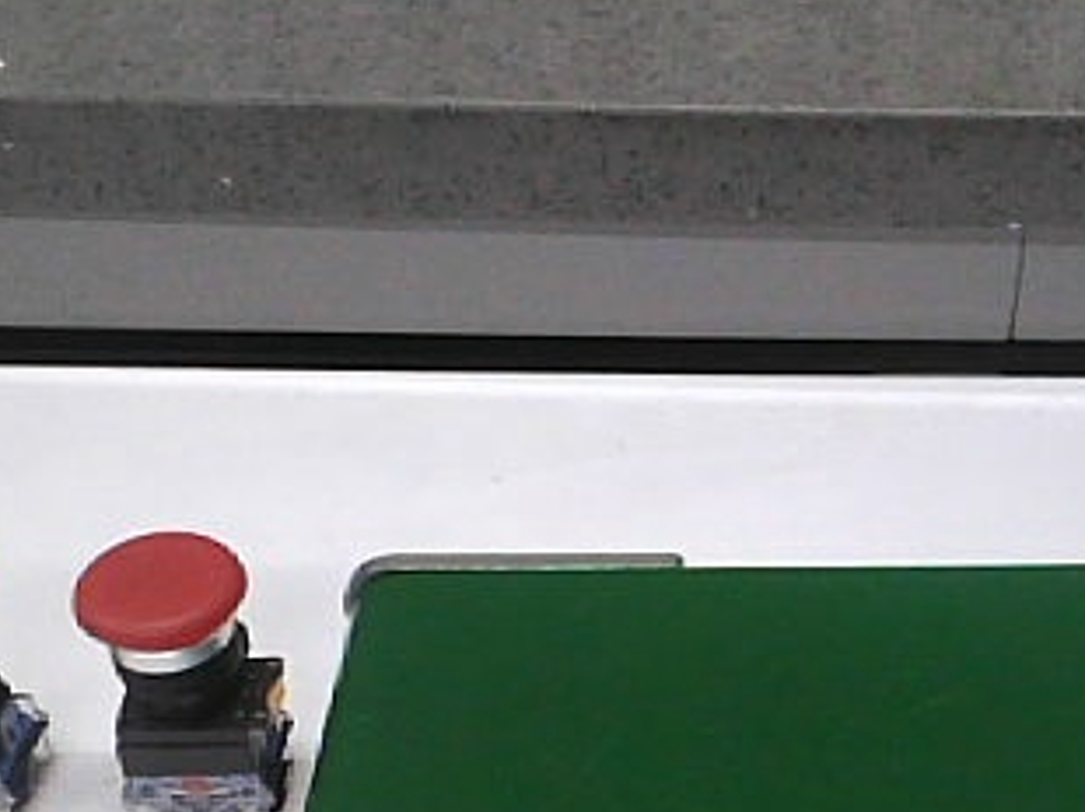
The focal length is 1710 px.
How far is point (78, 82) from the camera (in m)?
0.538
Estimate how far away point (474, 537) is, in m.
0.528
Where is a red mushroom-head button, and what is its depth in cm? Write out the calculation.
Position in the image: (162, 589)
Edges: (75, 591), (243, 591)
Apparent span = 243 − 75 = 168 px
Physical span ≈ 3.8 cm
Depth = focal length × physical span ÷ apparent span = 1710 × 3.8 ÷ 168 = 38.7 cm
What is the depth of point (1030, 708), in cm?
37.6
